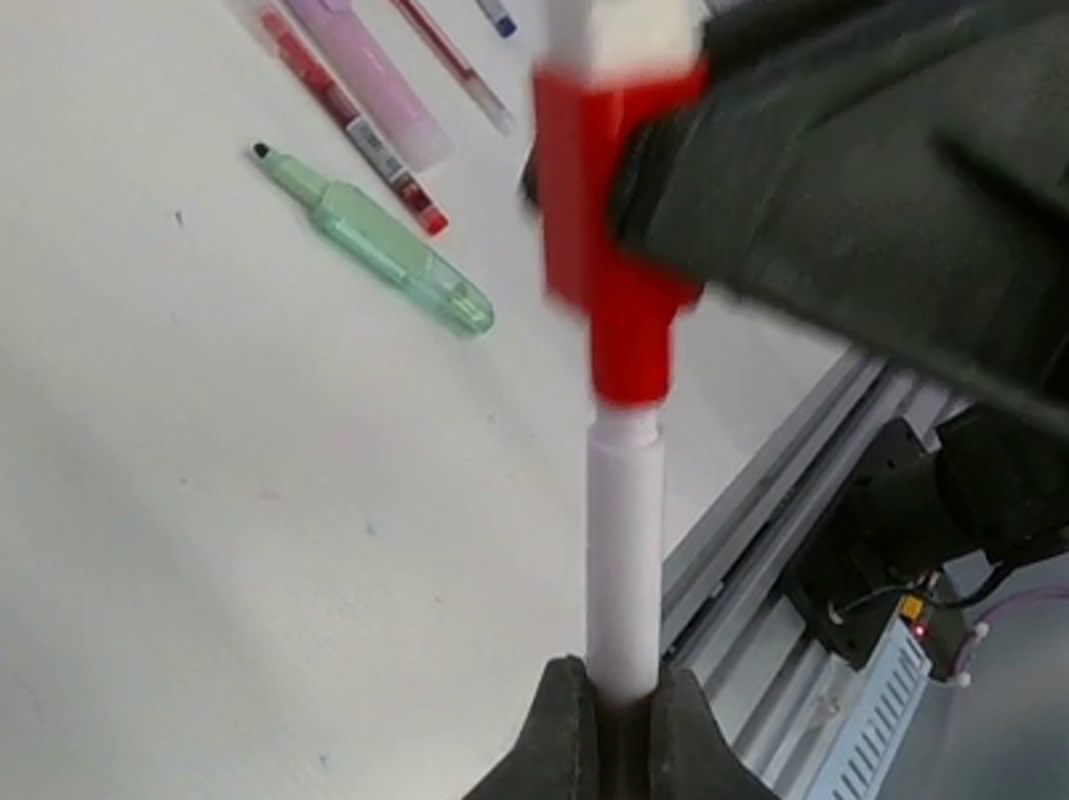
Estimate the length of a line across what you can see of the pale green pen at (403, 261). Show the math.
Actual span ≈ 11.7 cm
Edges: (256, 145), (488, 328)
Span in pixels = √((488 − 256)² + (328 − 145)²) = 295 px
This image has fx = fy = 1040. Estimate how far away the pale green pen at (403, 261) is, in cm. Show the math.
Depth = focal length × actual span / span in pixels = 1040 × 11.7 / 295 = 41.2 cm
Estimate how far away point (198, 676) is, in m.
0.333
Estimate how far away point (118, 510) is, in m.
0.333
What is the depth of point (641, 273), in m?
0.098
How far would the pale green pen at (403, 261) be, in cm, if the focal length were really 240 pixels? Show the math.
Depth = focal length × actual span / span in pixels = 240 × 11.7 / 295 = 9.5 cm
